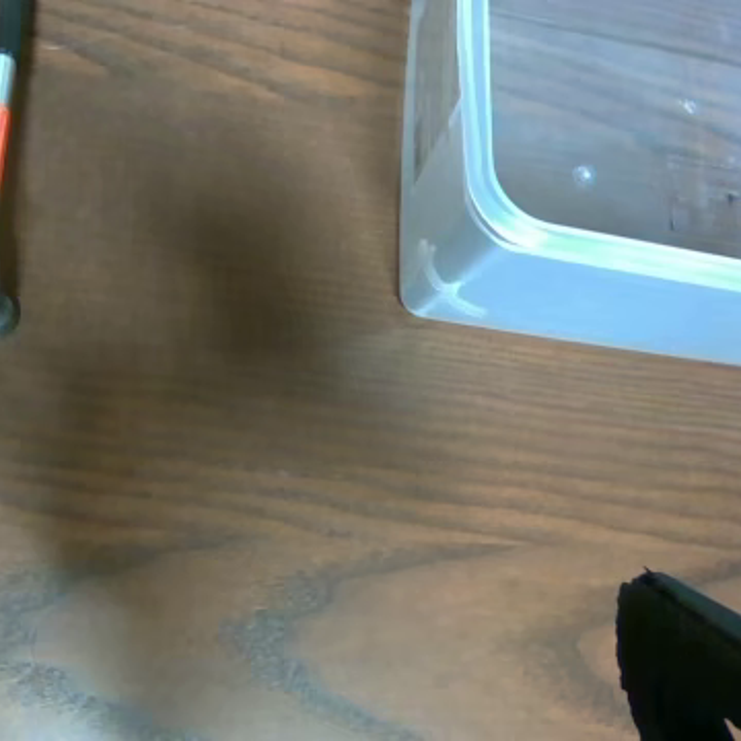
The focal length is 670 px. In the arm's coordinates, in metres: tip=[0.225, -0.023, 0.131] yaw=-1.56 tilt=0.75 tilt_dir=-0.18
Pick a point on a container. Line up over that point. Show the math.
Container: at (676, 171)
Spot straight below the gripper: (209, 580)
Offset right in the image ~ 0.210 m
Offset up in the image ~ 0.185 m
Image right, in the arm's axes = (cos(yaw), sin(yaw)) = (cos(-1.56), sin(-1.56)) = (0.011, -1.000)
Image up, in the arm's axes = (-sin(yaw), cos(yaw)) = (1.000, 0.011)
Move = offset right * image right + offset up * image up = 0.210 * (0.011, -1.000) + 0.185 * (1.000, 0.011) = (0.187, -0.208) m
Goal = tip + move = (0.225, -0.023) + (0.187, -0.208) = (0.412, -0.231) m
Distance to move = sqrt(0.187**2 + (-0.208)**2) = 0.280 m
Already lined up (within 0.02 m)? 0.280 >= 0.02, so no
